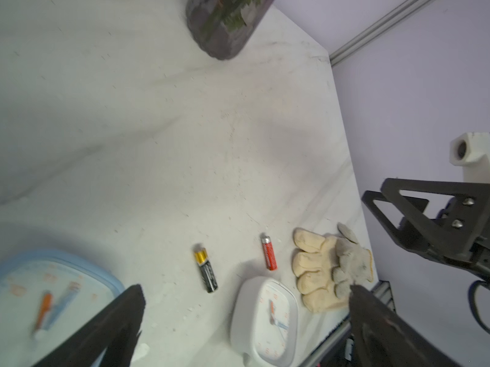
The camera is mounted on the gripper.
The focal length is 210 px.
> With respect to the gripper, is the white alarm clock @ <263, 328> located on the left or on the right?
right
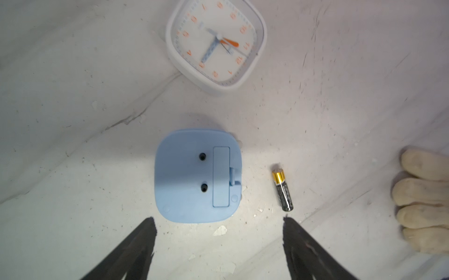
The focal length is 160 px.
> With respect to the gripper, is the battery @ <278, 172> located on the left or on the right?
right
